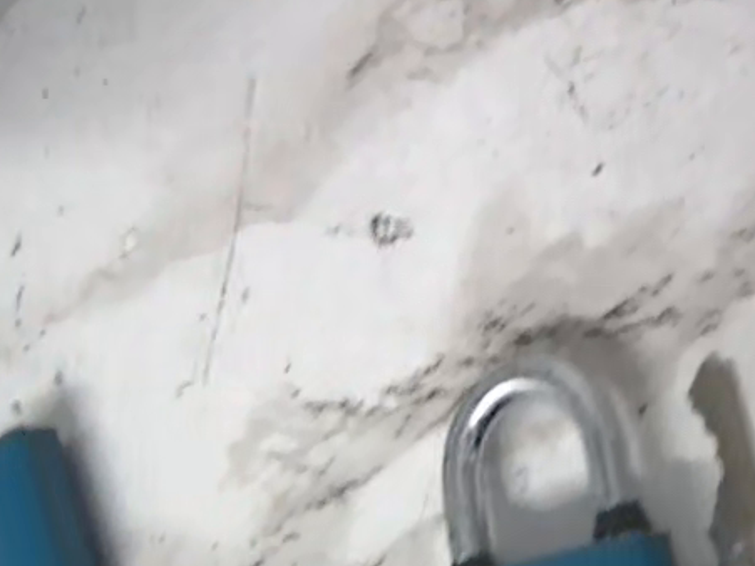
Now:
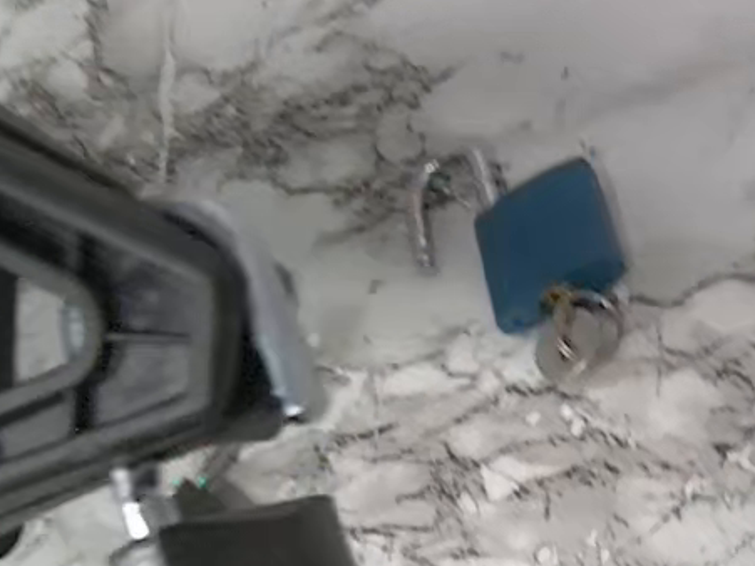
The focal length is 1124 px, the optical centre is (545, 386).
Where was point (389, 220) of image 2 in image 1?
out of view
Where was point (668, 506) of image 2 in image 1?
out of view
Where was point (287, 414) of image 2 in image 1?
moved
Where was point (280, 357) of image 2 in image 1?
moved
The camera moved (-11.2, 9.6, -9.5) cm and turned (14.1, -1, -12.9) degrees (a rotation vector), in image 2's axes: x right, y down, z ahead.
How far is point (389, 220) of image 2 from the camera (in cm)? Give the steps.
In image 1: out of view, so can't triangulate
Depth ≈ 35.1 cm
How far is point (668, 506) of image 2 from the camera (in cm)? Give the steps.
In image 1: out of view, so can't triangulate
Depth ≈ 26.8 cm
